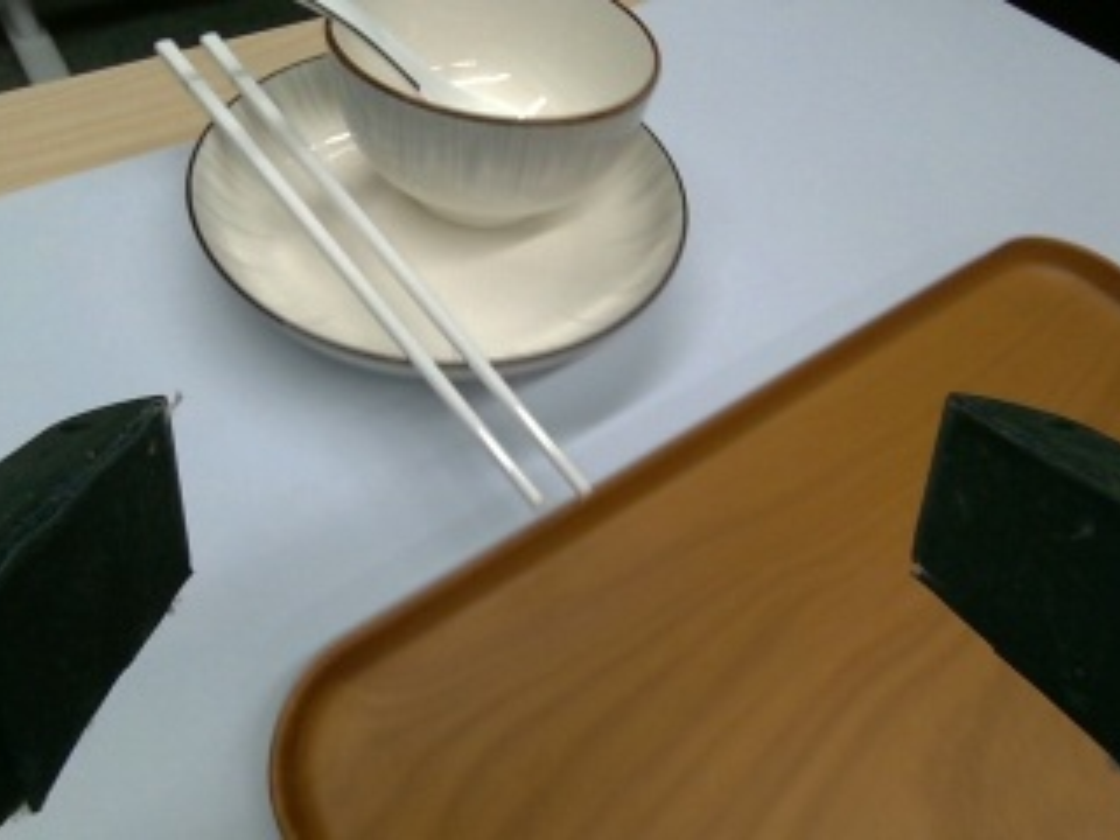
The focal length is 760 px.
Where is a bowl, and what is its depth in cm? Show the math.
Location: (495, 159)
Edges: (344, 113), (642, 113)
Size in the image = 642 - 344 = 298 px
Physical size: about 9.9 cm
Depth = focal length * physical size / size in the image = 760 * 9.9 / 298 = 25.2 cm
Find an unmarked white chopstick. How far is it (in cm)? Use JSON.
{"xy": [169, 50], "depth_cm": 29.1}
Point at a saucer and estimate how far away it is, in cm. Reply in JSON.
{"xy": [540, 281], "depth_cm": 28.7}
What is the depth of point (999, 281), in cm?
32.2
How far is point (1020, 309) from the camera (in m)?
0.31
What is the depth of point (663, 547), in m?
0.23
